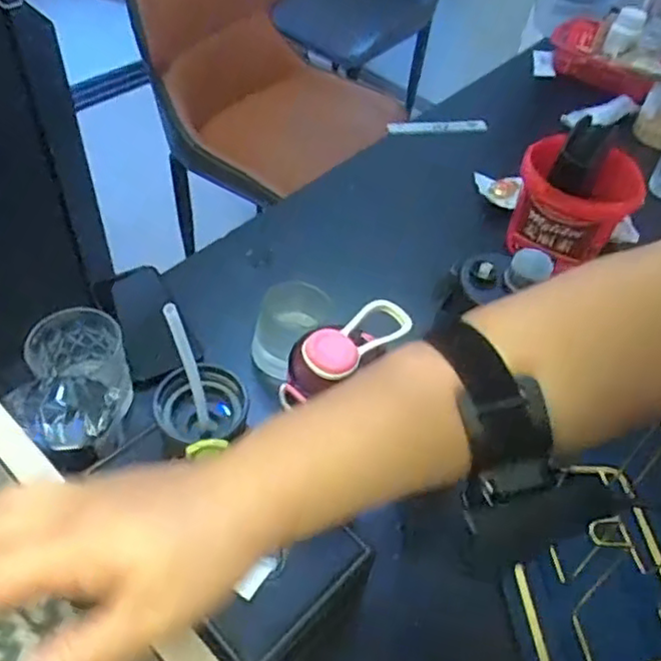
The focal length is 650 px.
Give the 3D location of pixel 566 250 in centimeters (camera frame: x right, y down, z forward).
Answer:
(27.5, -9.4, 75.6)

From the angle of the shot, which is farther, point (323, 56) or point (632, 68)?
point (323, 56)

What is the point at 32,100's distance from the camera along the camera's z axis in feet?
3.612

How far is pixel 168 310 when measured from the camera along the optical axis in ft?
1.218

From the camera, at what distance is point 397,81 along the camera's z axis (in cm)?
245.9

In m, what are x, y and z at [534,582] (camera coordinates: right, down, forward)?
(0.164, 0.202, 0.535)

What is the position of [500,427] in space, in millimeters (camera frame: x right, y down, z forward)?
(74, 42, 286)

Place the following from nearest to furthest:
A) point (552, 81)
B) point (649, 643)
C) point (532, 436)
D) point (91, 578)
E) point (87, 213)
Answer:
point (91, 578) < point (532, 436) < point (649, 643) < point (552, 81) < point (87, 213)

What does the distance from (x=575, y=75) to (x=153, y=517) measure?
3.707ft

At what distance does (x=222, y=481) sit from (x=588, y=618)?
1.278 feet

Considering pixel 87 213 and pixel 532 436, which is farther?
pixel 87 213

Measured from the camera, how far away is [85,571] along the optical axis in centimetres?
24.6

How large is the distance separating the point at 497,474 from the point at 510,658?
312 millimetres

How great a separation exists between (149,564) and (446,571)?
0.359 metres

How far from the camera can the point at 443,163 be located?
1060 millimetres

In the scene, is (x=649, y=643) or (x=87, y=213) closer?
(x=649, y=643)

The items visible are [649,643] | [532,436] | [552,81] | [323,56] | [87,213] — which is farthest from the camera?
[323,56]

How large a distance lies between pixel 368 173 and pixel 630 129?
1.395 ft

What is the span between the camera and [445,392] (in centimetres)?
27.6

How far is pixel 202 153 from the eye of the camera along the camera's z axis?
4.457 feet

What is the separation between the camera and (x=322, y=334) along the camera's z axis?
450 millimetres

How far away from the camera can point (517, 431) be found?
0.935 feet

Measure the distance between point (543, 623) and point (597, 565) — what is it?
2.48 inches
